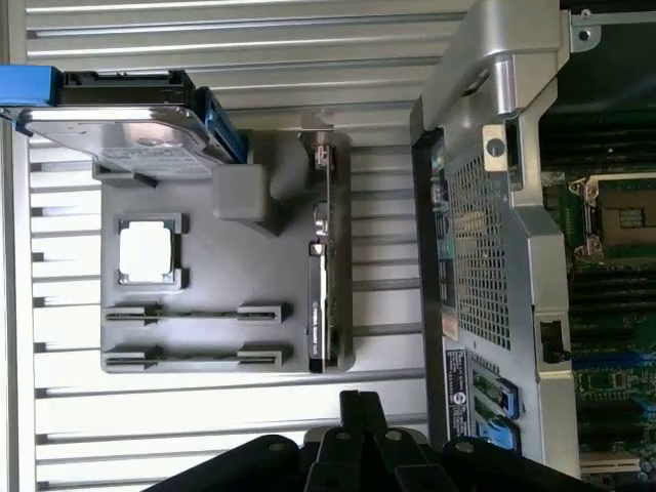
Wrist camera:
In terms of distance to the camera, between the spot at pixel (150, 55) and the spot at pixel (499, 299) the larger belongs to the spot at pixel (150, 55).
